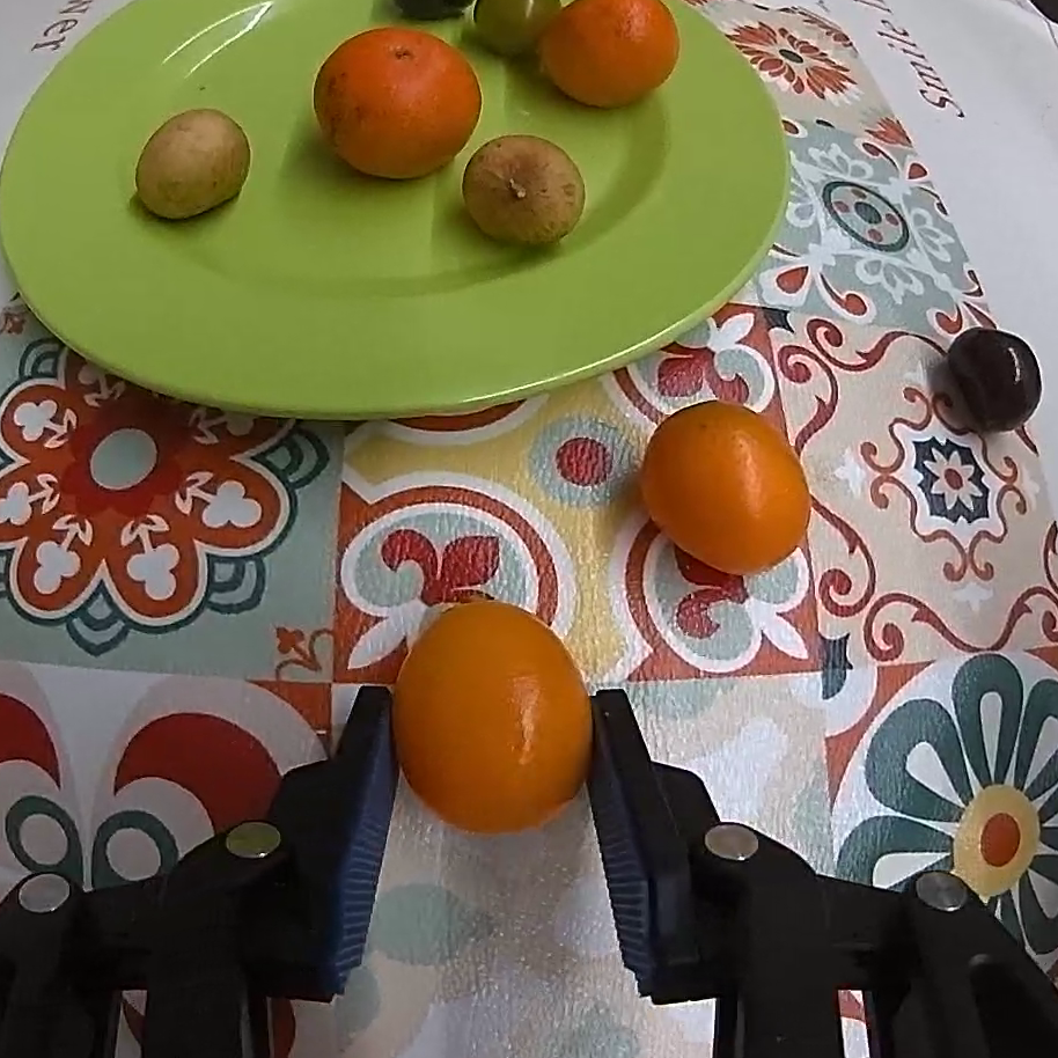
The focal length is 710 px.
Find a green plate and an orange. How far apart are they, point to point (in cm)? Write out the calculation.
Green plate: at (335, 293), depth ≈ 14.8 cm
Orange: at (489, 700), depth ≈ 10.6 cm
Difference across the image ≈ 8.5 cm
Depth difference = 14.8 - 10.6 = 4.2 cm
Total distance = sqrt(difference across the image^2 + depth difference^2) = sqrt(8.5^2 + 4.2^2) = 9.5 cm
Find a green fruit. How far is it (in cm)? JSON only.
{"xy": [514, 5], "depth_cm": 16.9}
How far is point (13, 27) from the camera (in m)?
0.20
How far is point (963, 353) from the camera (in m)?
0.16
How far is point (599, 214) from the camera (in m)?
0.16
